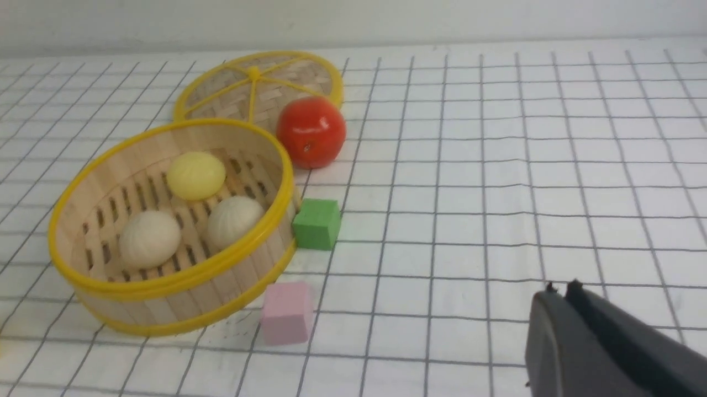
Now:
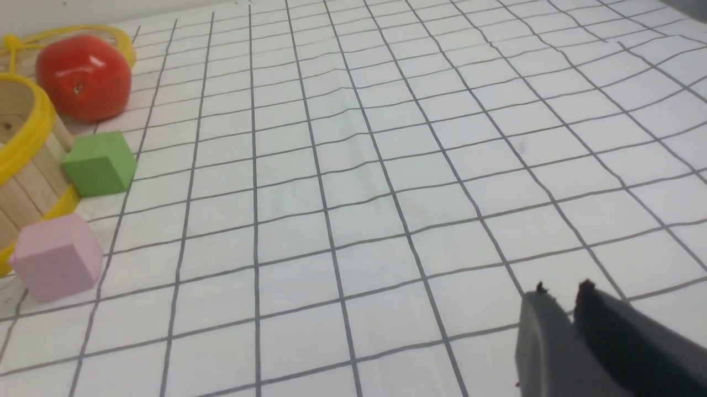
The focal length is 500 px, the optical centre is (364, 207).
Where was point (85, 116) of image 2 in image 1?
[304, 165]
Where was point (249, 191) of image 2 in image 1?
[427, 279]
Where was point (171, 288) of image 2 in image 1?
[361, 360]
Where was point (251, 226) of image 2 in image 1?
[425, 317]
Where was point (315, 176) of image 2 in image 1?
[485, 283]
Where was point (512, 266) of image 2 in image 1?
out of view
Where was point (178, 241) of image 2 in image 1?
[368, 315]
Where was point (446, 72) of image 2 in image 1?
[626, 193]
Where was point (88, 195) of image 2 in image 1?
[303, 246]
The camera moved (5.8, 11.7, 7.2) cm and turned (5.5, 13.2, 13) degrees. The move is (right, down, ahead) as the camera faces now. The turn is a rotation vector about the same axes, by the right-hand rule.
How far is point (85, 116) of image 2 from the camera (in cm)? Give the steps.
Match in image 1: (304, 165)
Lens distortion: small
Corrected for the turn = (304, 165) rotated by (-5.5, -13.2, -13) degrees = (180, 241)
Shift in y = 241 - 116 = 125 px
Pixels from centre = 241 - 207 = 34 px
Depth = (focal length * move down - pixels from centre * move ahead) / shift = (500 * 11.7 - 34 * 7.2) / 125 = (5850 - 244.8) / 125 = 5605.2 / 125 = 44.8 cm
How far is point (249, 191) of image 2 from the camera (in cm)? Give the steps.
Match in image 1: (427, 279)
Lens distortion: small
Corrected for the turn = (427, 279) rotated by (-5.5, -13.2, -13) degrees = (333, 325)
Shift in y = 325 - 191 = 134 px
Pixels from centre = 325 - 207 = 118 px
Depth = (focal length * move down - pixels from centre * move ahead) / shift = (500 * 11.7 - 118 * 7.2) / 134 = (5850 - 849.6) / 134 = 5000.4 / 134 = 37.3 cm
